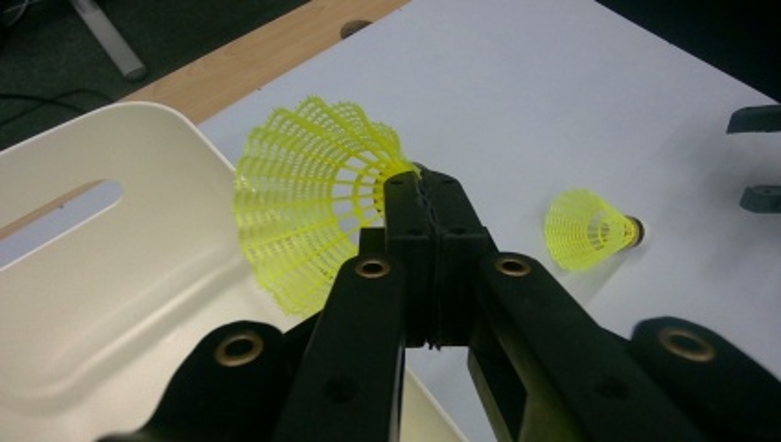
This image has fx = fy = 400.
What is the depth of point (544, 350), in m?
0.057
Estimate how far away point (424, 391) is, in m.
0.145
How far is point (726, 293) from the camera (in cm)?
33.2
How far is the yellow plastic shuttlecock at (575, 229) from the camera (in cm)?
31.6
